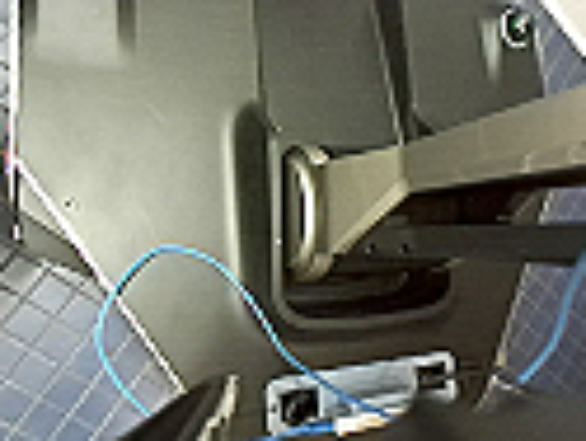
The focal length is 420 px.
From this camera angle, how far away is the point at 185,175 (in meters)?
0.399

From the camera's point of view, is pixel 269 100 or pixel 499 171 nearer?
pixel 499 171

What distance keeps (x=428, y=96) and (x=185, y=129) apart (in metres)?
0.297

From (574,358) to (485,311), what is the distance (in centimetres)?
76.6

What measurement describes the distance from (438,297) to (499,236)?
25.0 cm

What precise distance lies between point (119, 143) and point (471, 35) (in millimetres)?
458

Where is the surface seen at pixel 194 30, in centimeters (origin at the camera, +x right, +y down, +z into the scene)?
(-9.9, -19.1, 42.5)

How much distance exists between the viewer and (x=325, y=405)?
0.413 metres

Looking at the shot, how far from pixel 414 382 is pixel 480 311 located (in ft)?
0.399

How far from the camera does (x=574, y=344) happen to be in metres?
1.058

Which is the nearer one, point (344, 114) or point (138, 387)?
point (344, 114)

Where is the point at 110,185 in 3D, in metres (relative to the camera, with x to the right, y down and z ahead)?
(-0.164, -0.032, 0.374)

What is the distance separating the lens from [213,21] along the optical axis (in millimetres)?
434

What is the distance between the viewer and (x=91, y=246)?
1.181 feet

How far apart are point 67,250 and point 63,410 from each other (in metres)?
0.356

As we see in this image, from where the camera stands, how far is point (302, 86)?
0.499 metres

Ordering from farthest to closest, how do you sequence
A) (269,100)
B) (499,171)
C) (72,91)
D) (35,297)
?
1. (35,297)
2. (269,100)
3. (72,91)
4. (499,171)

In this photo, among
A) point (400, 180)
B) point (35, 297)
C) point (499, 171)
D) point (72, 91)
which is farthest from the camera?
point (35, 297)

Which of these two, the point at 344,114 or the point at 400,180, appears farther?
the point at 344,114

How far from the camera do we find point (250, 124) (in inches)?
16.49

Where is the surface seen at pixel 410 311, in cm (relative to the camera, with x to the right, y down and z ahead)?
(12.1, 9.4, 43.5)

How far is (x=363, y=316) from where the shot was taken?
1.373 feet

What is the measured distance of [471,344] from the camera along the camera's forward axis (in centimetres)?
49.0
